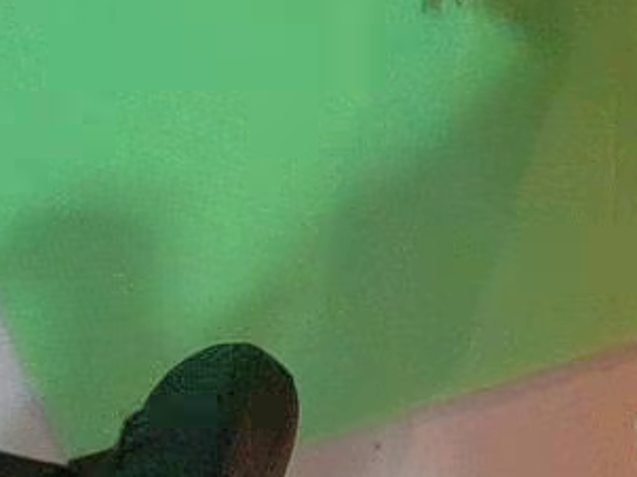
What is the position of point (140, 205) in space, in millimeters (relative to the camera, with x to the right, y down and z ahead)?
(-68, -12, 344)

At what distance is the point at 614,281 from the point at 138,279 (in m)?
0.239

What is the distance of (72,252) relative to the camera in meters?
0.345

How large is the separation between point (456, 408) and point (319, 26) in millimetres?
216

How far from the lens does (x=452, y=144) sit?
37.2 cm

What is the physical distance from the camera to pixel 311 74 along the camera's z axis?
1.112 ft

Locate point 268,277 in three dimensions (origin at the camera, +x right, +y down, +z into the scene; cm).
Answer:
(-2.1, 1.7, 37.6)

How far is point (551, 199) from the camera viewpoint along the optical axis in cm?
40.0

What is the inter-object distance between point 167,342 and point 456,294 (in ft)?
0.447

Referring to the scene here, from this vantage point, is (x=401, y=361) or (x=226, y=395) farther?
(x=401, y=361)

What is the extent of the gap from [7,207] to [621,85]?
25.9cm

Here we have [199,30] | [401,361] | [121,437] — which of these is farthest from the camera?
[401,361]

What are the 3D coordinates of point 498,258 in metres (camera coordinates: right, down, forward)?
(0.086, 0.010, 0.407)

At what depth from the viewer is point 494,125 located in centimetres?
37.3

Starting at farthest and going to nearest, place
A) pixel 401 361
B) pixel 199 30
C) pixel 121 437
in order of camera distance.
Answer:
pixel 401 361, pixel 199 30, pixel 121 437

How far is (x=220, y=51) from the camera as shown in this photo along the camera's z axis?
12.80 inches

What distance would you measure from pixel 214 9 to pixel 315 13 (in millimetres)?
37

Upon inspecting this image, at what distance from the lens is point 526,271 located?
41.6 centimetres

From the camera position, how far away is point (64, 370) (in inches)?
14.46

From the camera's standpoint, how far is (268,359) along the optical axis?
0.326ft

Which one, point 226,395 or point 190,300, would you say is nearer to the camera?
point 226,395

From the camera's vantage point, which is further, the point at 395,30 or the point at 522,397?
the point at 522,397

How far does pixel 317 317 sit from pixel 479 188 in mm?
93
